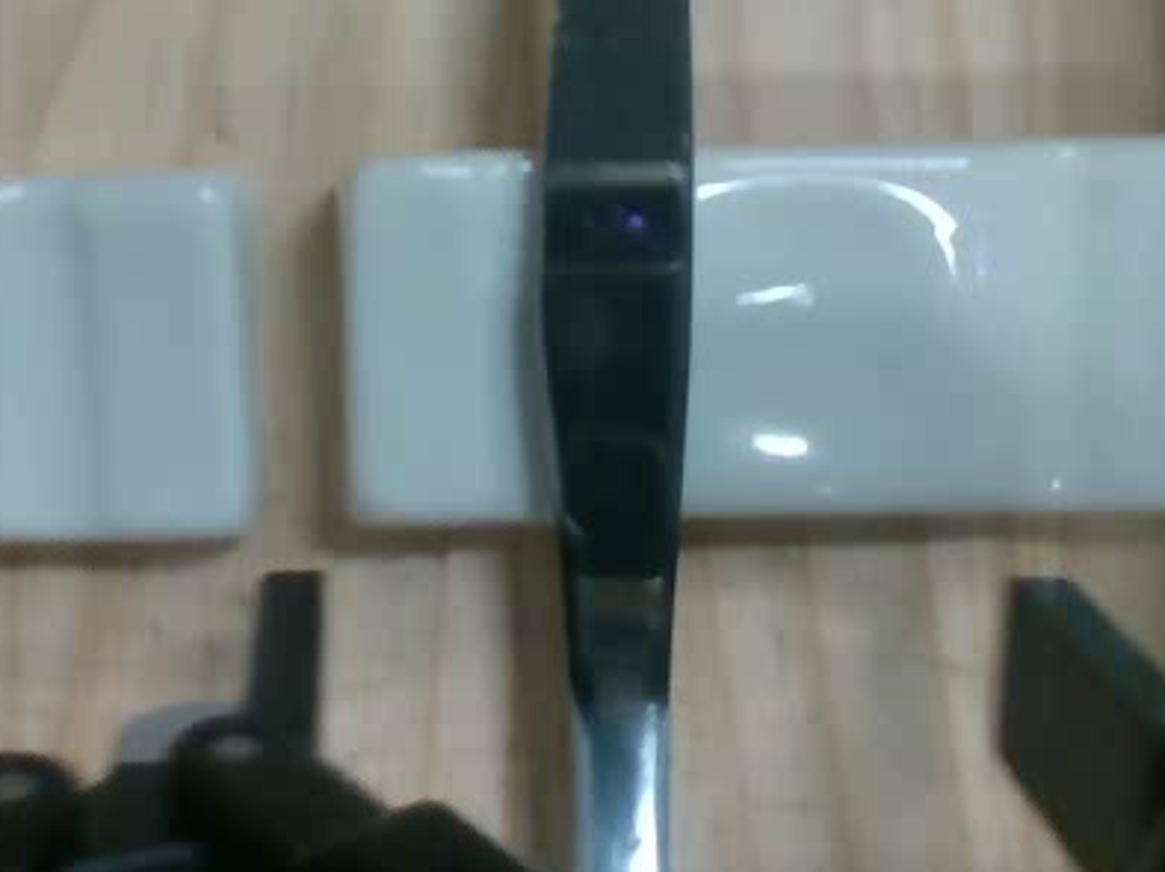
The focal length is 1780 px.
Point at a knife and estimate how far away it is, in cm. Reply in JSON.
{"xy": [616, 167], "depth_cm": 21.0}
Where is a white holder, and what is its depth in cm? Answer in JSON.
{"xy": [971, 329], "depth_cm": 21.0}
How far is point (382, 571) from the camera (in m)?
0.227
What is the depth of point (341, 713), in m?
0.226
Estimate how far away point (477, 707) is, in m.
0.225
